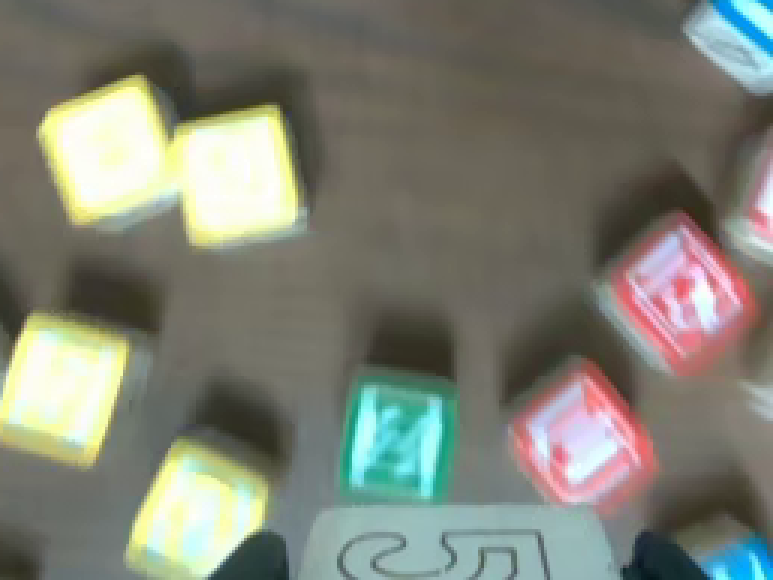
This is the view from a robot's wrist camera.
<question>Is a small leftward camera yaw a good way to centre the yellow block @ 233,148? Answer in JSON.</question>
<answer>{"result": "yes"}</answer>
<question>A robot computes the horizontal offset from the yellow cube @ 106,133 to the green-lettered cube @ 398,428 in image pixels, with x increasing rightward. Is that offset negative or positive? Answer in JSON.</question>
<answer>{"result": "positive"}</answer>
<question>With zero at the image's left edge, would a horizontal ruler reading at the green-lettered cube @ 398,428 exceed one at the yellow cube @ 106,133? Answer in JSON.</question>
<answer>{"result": "yes"}</answer>
